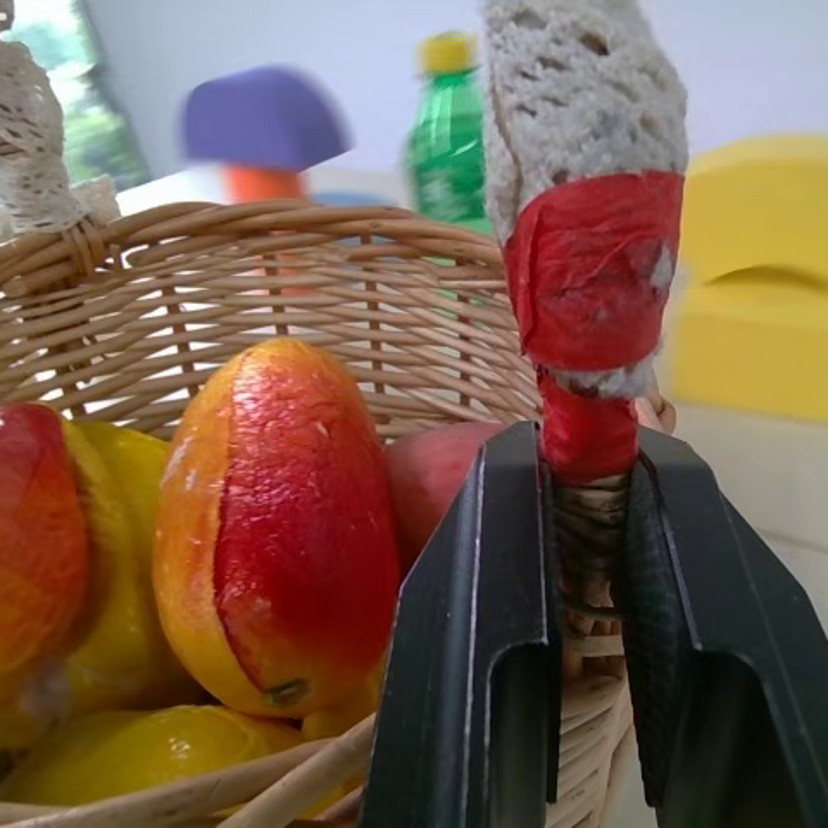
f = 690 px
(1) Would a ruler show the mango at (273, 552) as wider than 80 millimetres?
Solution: no
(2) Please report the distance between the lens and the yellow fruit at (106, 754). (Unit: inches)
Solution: Roughly 5.4 inches.
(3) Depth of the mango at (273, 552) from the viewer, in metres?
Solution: It's roughly 0.130 metres from the lens.
